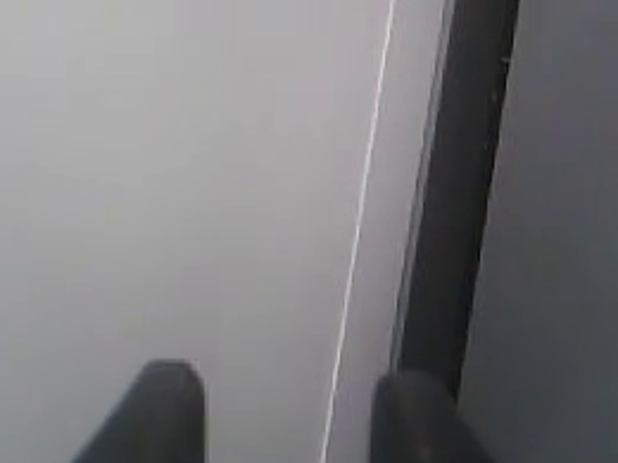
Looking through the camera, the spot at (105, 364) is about 1099 mm away.
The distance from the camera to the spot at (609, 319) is 1051 mm.
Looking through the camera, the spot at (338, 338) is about 1168 mm away.
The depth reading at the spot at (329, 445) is 1187 mm.
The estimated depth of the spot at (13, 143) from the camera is 1034 mm.
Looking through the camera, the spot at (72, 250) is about 1069 mm away.
